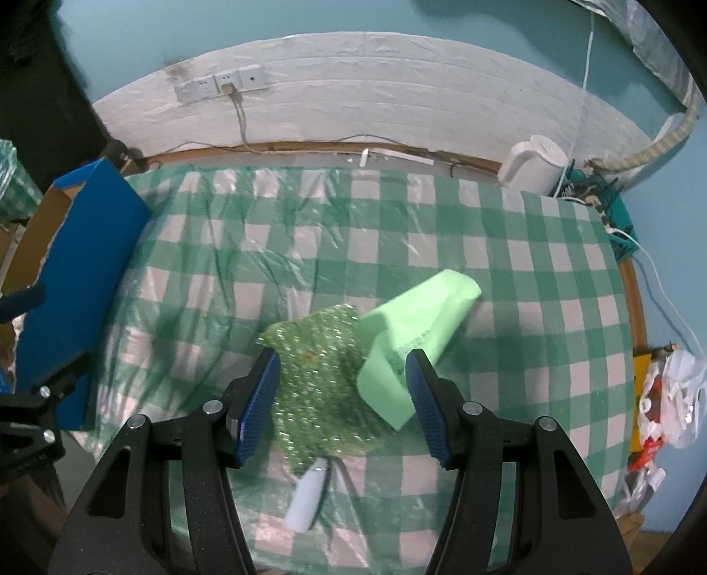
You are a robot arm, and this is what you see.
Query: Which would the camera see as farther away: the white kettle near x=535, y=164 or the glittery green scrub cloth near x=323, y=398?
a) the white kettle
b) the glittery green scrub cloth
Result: a) the white kettle
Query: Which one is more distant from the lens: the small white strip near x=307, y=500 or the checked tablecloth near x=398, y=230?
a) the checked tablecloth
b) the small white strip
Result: a) the checked tablecloth
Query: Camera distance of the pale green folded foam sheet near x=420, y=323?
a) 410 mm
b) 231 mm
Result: b) 231 mm
